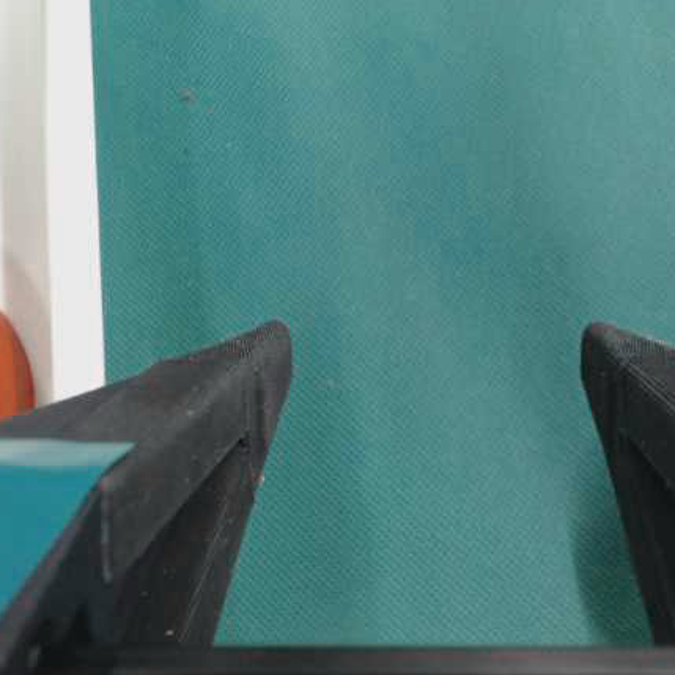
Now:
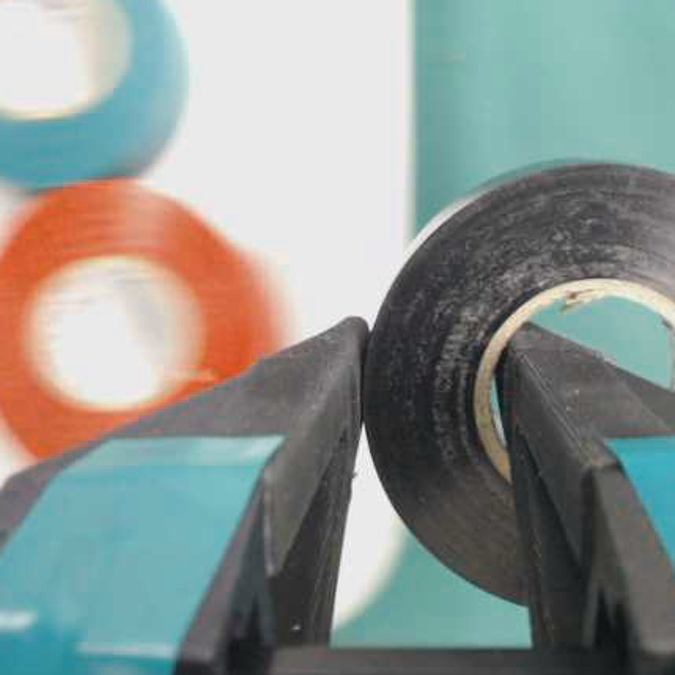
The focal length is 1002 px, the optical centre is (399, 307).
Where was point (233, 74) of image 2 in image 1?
out of view
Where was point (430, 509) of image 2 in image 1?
moved
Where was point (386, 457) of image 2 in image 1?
moved
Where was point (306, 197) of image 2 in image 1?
[41, 245]
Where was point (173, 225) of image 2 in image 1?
out of view
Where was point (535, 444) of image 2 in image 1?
on the gripper
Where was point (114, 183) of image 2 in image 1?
out of view
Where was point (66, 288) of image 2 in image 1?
out of view
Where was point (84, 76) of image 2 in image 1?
out of view
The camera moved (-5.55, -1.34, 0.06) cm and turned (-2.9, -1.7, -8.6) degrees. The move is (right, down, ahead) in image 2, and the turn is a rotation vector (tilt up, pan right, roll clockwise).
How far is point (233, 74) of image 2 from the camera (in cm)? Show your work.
Match in image 1: out of view, so can't triangulate
Depth by eye ≈ 26.3 cm
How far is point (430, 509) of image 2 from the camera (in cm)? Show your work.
Match in image 1: it moved, so can't triangulate
Depth by eye ≈ 13.9 cm
